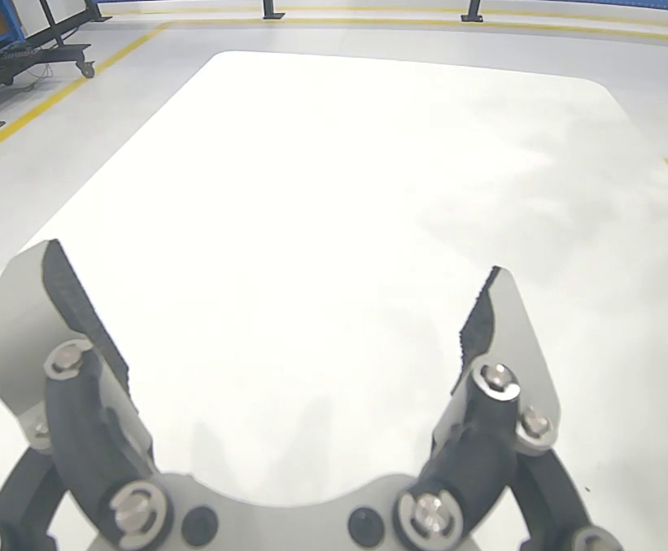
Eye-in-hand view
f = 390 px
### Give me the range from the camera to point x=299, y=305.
27.9 centimetres.

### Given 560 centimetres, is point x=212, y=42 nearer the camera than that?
Yes.

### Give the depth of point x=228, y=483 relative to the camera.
19.9 centimetres.

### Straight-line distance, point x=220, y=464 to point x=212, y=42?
287.5 centimetres.

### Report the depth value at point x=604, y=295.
30.4 centimetres.

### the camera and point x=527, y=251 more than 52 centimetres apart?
No.

